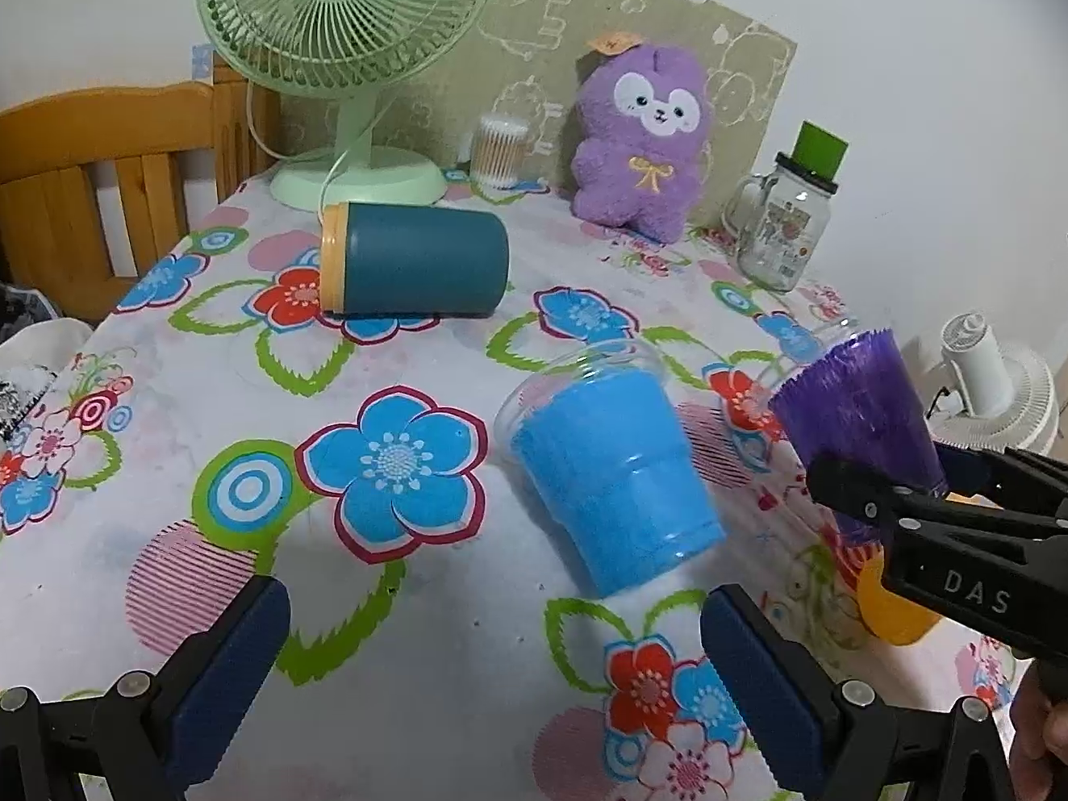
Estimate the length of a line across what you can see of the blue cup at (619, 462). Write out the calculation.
True size ~ 5.9 cm
Endpoints: (544, 501), (683, 430)
Size in pixels = sqrt((683 - 544)**2 + (501 - 430)**2) = 156 px
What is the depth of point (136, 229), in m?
0.50
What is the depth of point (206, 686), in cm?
6.8
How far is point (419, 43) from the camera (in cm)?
27.3
